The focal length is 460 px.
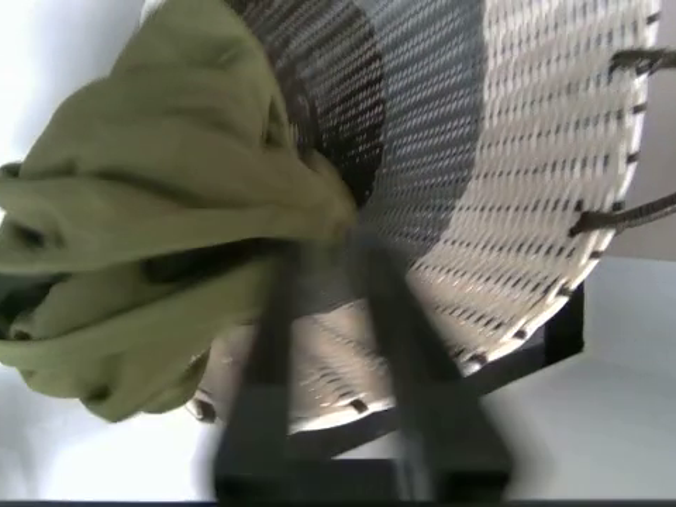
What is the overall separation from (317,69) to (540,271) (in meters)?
0.439

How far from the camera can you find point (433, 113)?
0.515m

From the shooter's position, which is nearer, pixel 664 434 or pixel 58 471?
pixel 58 471

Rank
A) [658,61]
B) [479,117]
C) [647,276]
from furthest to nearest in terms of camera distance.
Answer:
[647,276] > [479,117] > [658,61]

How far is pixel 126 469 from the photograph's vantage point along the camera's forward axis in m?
0.590

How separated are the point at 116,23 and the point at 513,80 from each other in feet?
1.538

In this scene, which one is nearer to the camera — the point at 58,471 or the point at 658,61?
the point at 658,61

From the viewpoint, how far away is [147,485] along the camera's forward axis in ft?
1.996

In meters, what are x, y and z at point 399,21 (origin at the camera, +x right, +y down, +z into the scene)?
(0.072, -0.277, 0.551)

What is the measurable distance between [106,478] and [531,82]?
2.226 feet

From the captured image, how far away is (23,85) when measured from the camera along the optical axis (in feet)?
1.608

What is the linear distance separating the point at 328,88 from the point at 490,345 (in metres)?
0.465

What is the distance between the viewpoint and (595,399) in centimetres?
86.1

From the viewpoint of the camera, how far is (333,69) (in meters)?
0.622

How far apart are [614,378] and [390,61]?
0.779 metres

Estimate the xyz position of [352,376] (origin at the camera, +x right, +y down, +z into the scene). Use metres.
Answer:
(0.008, 0.071, 0.264)

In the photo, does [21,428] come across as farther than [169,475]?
No

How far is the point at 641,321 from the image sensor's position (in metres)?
0.967

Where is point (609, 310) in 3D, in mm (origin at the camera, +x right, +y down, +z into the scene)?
(570, 121, 1013)

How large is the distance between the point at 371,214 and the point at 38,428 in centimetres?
48.5

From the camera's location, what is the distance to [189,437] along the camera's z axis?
2.104ft

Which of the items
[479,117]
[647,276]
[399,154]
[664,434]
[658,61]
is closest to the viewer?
[658,61]

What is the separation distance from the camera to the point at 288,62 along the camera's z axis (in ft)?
2.096
